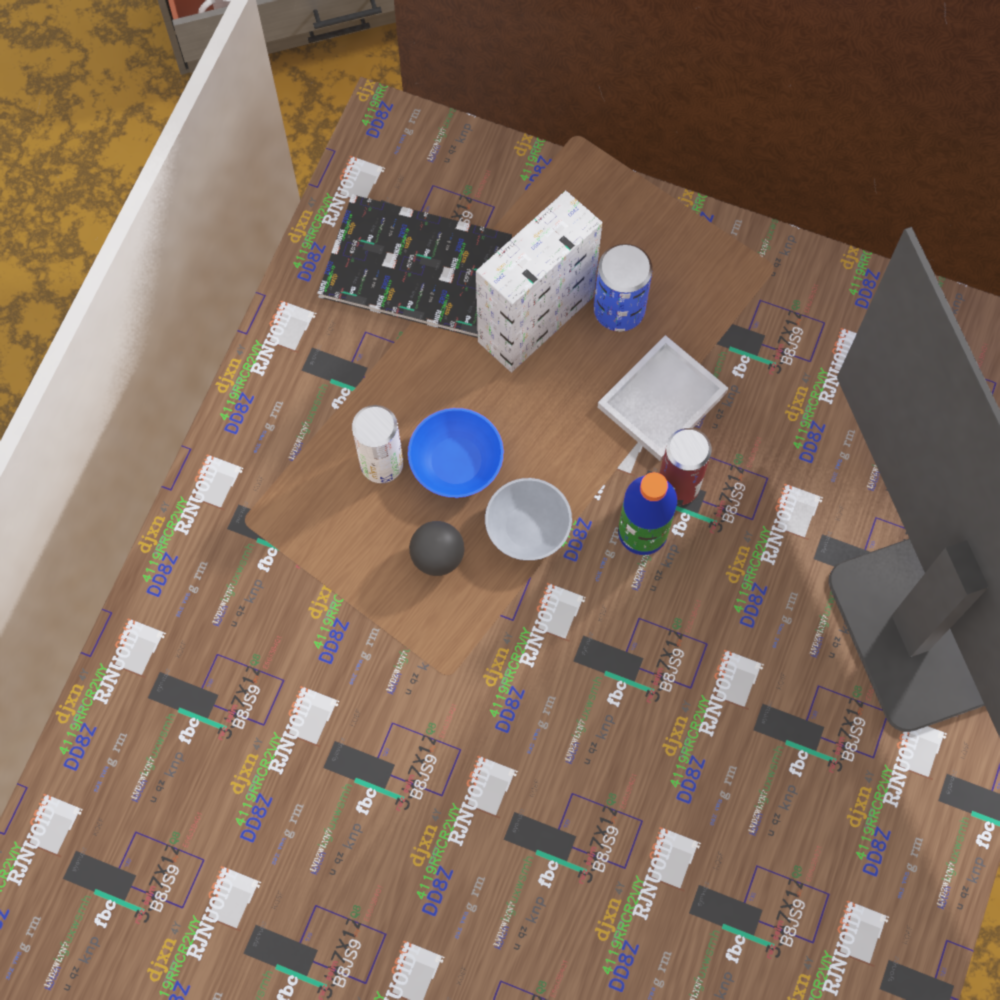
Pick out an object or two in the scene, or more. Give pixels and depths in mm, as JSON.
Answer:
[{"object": "tray", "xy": [662, 396], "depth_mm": 2202}, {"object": "box", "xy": [537, 281], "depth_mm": 2036}]

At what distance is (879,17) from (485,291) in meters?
0.566

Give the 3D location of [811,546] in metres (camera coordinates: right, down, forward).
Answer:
(0.382, 0.057, 2.140)

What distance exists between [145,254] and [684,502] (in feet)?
2.501

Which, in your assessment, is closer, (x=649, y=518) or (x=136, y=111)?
(x=649, y=518)

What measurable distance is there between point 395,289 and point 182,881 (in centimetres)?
78.1

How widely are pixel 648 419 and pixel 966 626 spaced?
0.481 meters

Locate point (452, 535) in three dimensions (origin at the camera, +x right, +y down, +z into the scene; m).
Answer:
(-0.057, 0.042, 2.082)

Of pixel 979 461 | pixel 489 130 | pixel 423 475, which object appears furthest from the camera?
pixel 489 130

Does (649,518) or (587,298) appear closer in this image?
(649,518)

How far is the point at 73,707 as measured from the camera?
81.70 inches

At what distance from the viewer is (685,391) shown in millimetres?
2204

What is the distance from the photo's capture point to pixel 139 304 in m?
2.294

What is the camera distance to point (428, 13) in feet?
7.928

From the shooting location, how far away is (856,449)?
85.90 inches

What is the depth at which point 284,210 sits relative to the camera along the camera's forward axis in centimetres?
275.2

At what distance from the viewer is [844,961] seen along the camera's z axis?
1978 mm

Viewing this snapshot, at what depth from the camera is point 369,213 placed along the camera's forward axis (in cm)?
227.7
